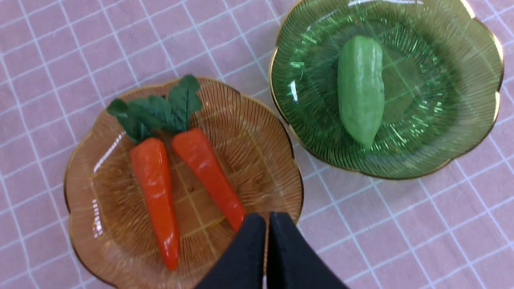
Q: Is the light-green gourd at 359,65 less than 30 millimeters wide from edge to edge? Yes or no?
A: No
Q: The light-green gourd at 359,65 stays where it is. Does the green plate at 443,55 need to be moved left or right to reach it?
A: Left
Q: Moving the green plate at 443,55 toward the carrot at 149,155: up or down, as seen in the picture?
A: Down
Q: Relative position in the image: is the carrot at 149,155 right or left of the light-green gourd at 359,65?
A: Left
